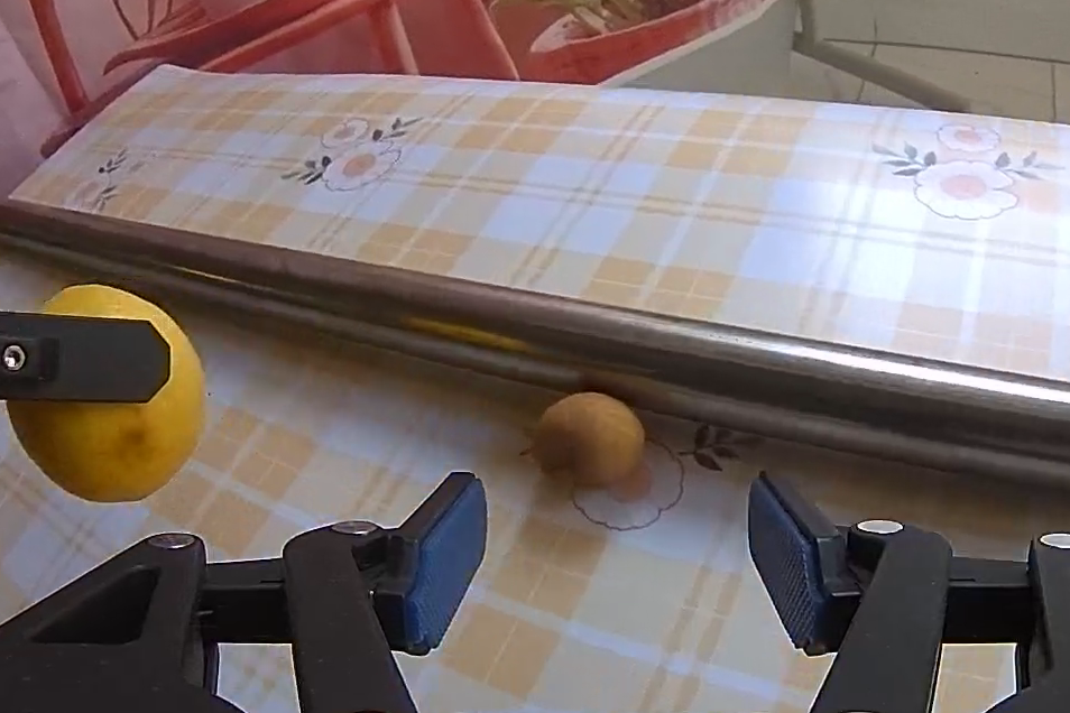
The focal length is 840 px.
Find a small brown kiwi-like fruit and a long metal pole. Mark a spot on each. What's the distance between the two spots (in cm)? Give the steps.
Small brown kiwi-like fruit: pixel (588, 437), depth ≈ 21.2 cm
Long metal pole: pixel (863, 401), depth ≈ 20.0 cm
Offset in the image plane ≈ 6.9 cm
Depth offset = 21.2 − 20.0 = 1.2 cm
Distance = √(offset in the image plane² + depth offset²) = √(6.9² + 1.2²) = 7.0 cm
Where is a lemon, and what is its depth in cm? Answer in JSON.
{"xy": [102, 452], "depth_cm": 16.8}
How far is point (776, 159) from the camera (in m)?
0.319
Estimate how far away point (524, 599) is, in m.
0.205
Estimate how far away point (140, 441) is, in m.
0.174
